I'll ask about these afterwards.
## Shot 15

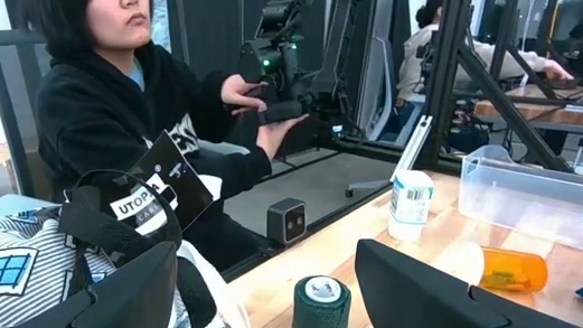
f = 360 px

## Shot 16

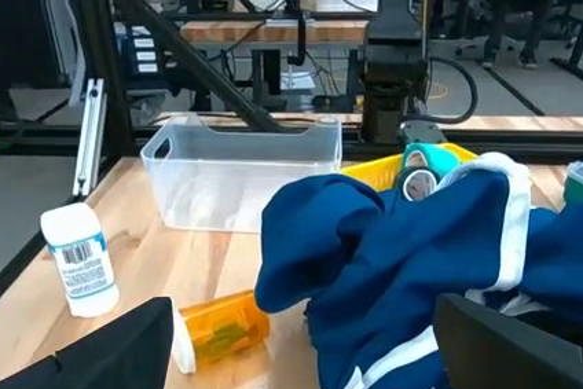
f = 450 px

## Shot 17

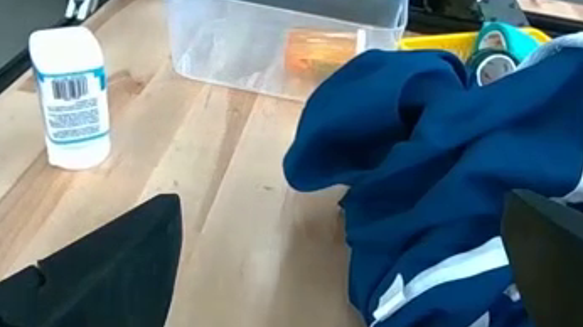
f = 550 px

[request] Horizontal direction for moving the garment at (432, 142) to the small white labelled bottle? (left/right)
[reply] Left
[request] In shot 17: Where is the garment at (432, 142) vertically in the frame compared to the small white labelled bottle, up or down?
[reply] Down
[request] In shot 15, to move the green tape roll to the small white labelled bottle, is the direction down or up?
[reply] Up
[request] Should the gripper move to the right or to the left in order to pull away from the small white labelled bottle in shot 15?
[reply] Left
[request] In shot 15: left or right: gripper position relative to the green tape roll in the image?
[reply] Left
